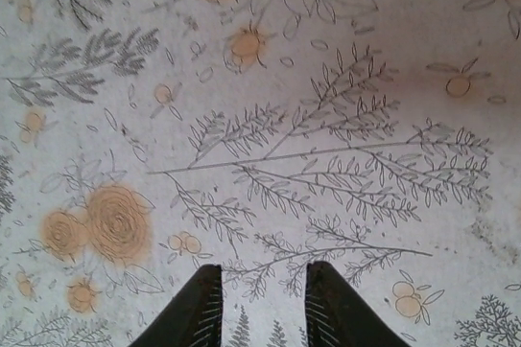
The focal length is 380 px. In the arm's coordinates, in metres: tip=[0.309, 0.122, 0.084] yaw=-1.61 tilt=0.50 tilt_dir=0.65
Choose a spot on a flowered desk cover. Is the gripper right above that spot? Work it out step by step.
Flowered desk cover: at (262, 100)
Going straight down, the gripper lands at: (318, 212)
Gap right in the image ≈ -0.025 m
Gap up in the image ≈ 0.051 m
Image right, in the arm's axes = (cos(yaw), sin(yaw)) = (cos(-1.61), sin(-1.61)) = (-0.039, -0.999)
Image up, in the arm's axes = (-sin(yaw), cos(yaw)) = (0.999, -0.039)
Move = gap right × image right + gap up × image up = -0.025 × (-0.039, -0.999) + 0.051 × (0.999, -0.039) = (0.052, 0.023) m
Target = tip + move = (0.309, 0.122) + (0.052, 0.023) = (0.361, 0.145) m
Distance to move = √(0.052² + 0.023²) = 0.057 m
Lined up (within 0.02 m)? 0.057 ≥ 0.02, so no
